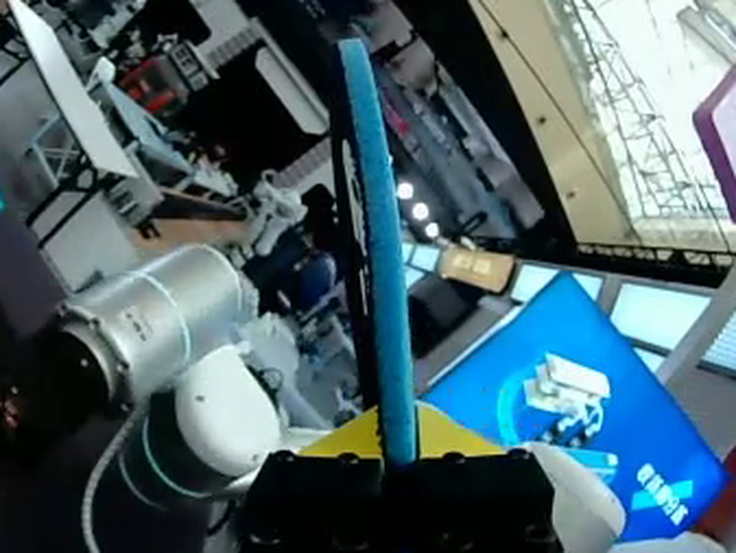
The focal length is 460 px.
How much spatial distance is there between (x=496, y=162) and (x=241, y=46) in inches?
168.63

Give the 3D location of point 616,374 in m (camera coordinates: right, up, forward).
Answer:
(0.768, -0.326, 1.277)

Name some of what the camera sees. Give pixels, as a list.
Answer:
- insole (374,219)

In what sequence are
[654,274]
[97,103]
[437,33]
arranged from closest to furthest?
[97,103] → [654,274] → [437,33]

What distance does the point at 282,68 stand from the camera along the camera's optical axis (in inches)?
243.88

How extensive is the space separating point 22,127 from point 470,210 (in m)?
5.728

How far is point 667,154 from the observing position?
4.613 meters

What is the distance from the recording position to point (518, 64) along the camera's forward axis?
18.795 feet

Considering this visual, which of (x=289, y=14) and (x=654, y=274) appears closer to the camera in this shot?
(x=654, y=274)

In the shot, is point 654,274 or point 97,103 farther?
point 654,274

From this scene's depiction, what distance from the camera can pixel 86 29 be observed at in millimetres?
4782

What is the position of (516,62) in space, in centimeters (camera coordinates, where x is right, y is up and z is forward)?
(205.4, 297.8, 572.3)

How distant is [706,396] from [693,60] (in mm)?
4373

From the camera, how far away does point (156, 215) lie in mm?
3027

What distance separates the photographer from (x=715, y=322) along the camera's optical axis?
1601 millimetres

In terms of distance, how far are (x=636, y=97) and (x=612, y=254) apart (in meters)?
2.108

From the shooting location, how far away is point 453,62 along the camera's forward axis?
6243 millimetres

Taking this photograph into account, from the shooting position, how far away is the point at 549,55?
18.515ft
